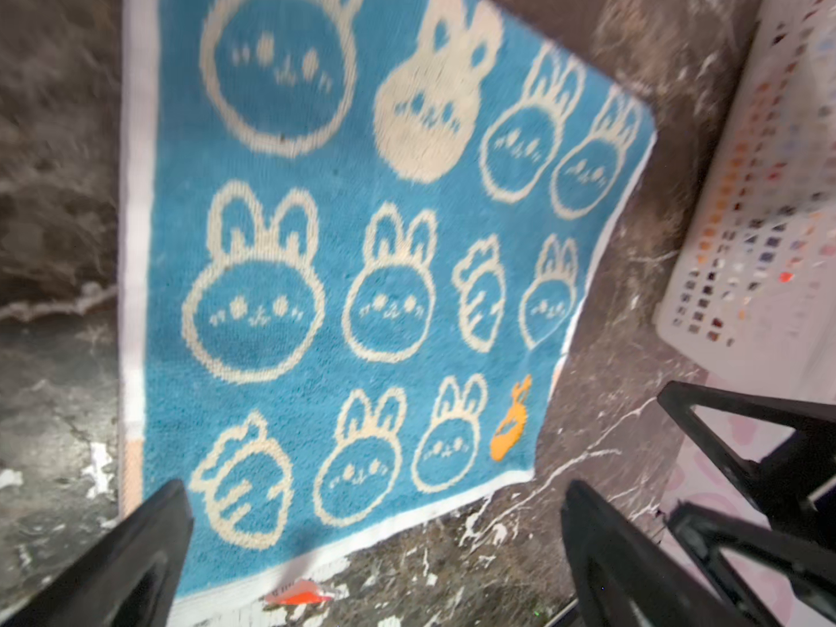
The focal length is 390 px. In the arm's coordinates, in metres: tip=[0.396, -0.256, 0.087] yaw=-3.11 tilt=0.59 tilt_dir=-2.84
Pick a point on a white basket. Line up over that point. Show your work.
White basket: at (824, 166)
Going straight down, the gripper lands at: (269, 373)
Gap right in the image ≈ 0.360 m
Gap up in the image ≈ 0.068 m
Image right, in the arm's axes = (cos(yaw), sin(yaw)) = (cos(-3.11), sin(-3.11)) = (-1.000, -0.032)
Image up, in the arm's axes = (-sin(yaw), cos(yaw)) = (0.032, -1.000)
Move = gap right * image right + gap up * image up = 0.360 * (-1.000, -0.032) + 0.068 * (0.032, -1.000) = (-0.358, -0.080) m
Target = tip + move = (0.396, -0.256) + (-0.358, -0.080) = (0.038, -0.336) m
Distance to move = sqrt((-0.358)^2 + (-0.080)^2) = 0.367 m
Lined up to begin with (within 0.02 m)? 0.367 >= 0.02, so no
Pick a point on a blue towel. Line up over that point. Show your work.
Blue towel: at (384, 163)
Going straight down, the gripper lands at: (269, 373)
Gap right in the image ≈ 0.051 m
Gap up in the image ≈ 0.072 m
Image right, in the arm's axes = (cos(yaw), sin(yaw)) = (cos(-3.11), sin(-3.11)) = (-1.000, -0.032)
Image up, in the arm's axes = (-sin(yaw), cos(yaw)) = (0.032, -1.000)
Move = gap right * image right + gap up * image up = 0.051 * (-1.000, -0.032) + 0.072 * (0.032, -1.000) = (-0.049, -0.074) m
Target = tip + move = (0.396, -0.256) + (-0.049, -0.074) = (0.347, -0.330) m
Distance to move = sqrt((-0.049)^2 + (-0.074)^2) = 0.089 m
Lined up to begin with (within 0.02 m)? 0.089 >= 0.02, so no
